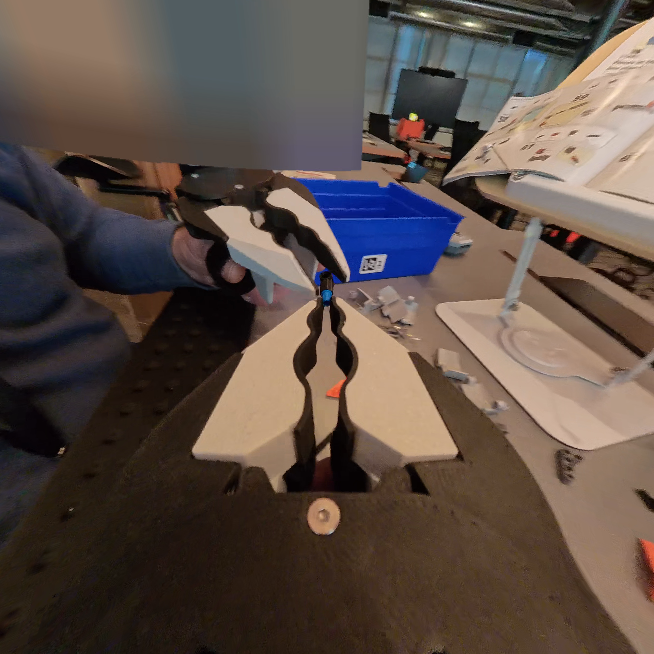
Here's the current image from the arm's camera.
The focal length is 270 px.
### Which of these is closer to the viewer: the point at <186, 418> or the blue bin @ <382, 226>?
The point at <186, 418>

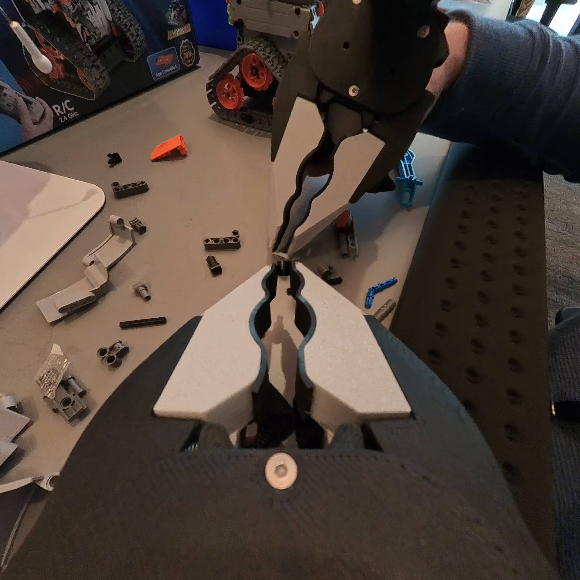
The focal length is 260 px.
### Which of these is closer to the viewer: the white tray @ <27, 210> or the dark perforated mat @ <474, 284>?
The dark perforated mat

